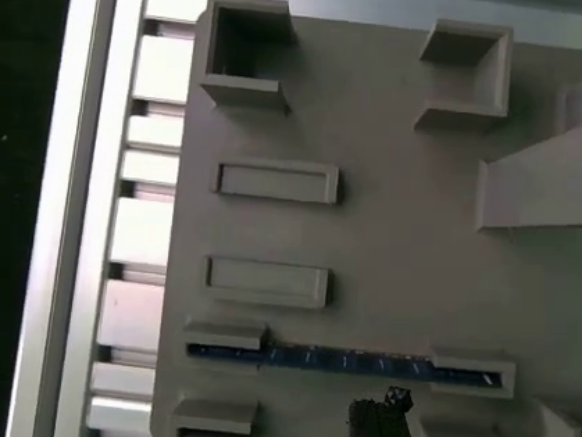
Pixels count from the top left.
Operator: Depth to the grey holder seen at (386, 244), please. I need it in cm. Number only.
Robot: 25.5
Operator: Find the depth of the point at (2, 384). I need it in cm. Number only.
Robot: 111.5
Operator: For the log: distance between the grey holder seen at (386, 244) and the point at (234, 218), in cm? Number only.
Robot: 7.2
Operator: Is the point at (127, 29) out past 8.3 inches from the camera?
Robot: Yes.
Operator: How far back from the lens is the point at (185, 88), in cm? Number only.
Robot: 26.9
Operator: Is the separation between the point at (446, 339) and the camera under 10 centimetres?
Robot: No.
